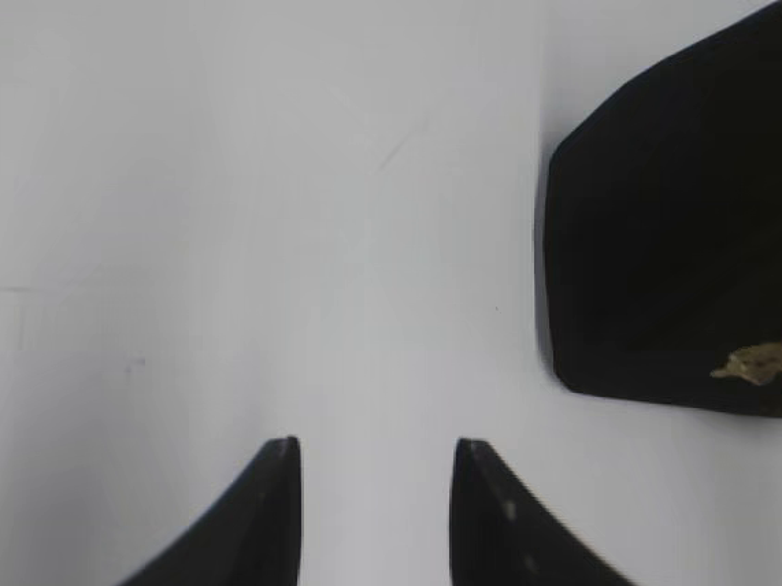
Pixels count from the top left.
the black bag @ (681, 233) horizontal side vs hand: Right
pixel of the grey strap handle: Can't see any grey strap handle
